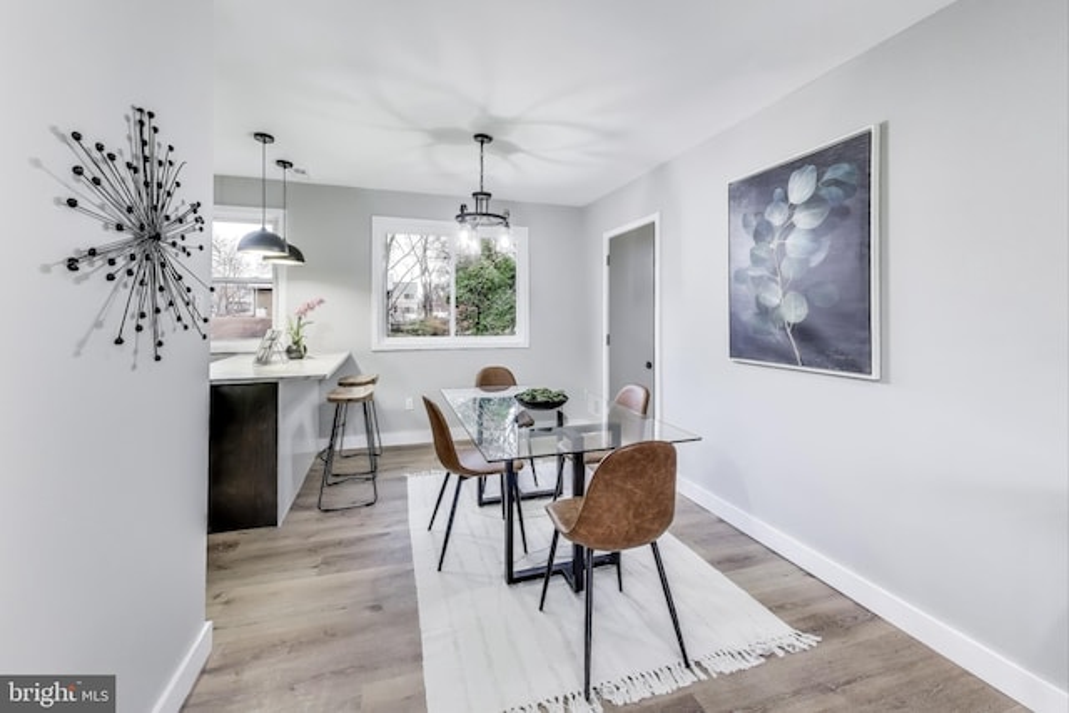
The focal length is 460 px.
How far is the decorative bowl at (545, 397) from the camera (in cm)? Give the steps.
Endpoints: (516, 399), (569, 399)
Real size ≈ 32.1 cm
Apparent size = 569 - 516 = 53 px
Distance from the camera = focal length * real size / apparent size = 460 * 32.1 / 53 = 278.6 cm
